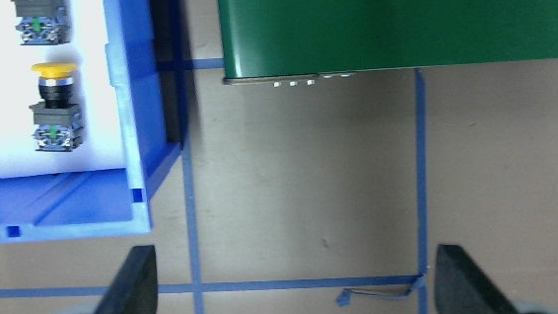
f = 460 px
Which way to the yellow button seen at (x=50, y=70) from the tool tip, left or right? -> left
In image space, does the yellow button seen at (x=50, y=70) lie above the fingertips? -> yes
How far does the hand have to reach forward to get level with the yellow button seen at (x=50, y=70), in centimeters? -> 24.3 centimeters
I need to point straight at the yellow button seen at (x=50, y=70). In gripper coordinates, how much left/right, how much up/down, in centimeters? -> left 20.1 centimeters; up 4.7 centimeters
